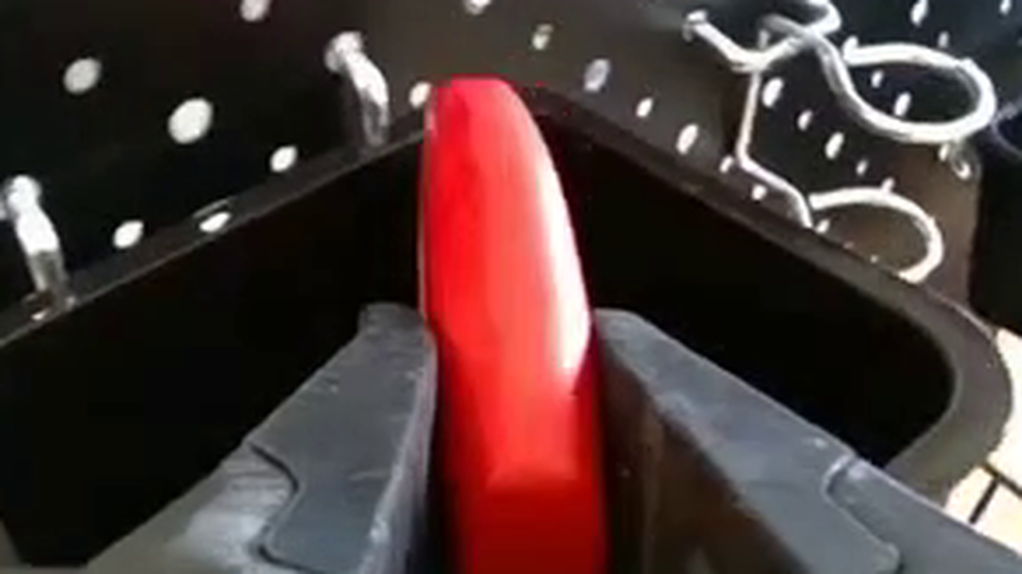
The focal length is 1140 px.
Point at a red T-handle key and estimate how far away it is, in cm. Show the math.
Location: (502, 278)
Edge pixels: (437, 371), (594, 354)
Size in the image = sqrt((594 - 437)^2 + (371 - 354)^2) = 158 px
True size ≈ 1.3 cm
Distance from the camera = focal length * true size / size in the image = 1140 * 1.3 / 158 = 9.4 cm
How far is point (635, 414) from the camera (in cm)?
8.7
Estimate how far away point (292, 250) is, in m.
0.16
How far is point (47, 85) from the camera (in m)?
0.14
